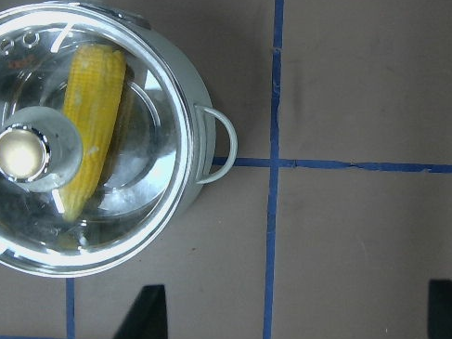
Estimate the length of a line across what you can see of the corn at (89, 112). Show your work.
True size ≈ 17.7 cm
Edge pixels: (68, 220), (103, 44)
Size in the image = sqrt((103 - 68)^2 + (220 - 44)^2) = 179 px
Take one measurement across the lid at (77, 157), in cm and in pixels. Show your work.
True size ≈ 24.4 cm
Edge pixels: (77, 3), (77, 275)
Size in the image = 275 - 3 = 272 px
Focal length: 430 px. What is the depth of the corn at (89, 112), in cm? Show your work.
Distance = focal length * true size / size in the image = 430 * 17.7 / 179 = 42.5 cm
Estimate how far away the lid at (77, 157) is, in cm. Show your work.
Distance = focal length * true size / size in the image = 430 * 24.4 / 272 = 38.6 cm
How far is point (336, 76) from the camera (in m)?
0.494
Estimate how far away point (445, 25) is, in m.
0.485
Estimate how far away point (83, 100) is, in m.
0.410
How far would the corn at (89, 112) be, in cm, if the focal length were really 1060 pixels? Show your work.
Distance = focal length * true size / size in the image = 1060 * 17.7 / 179 = 104.8 cm
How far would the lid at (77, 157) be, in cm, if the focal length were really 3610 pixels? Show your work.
Distance = focal length * true size / size in the image = 3610 * 24.4 / 272 = 323.8 cm
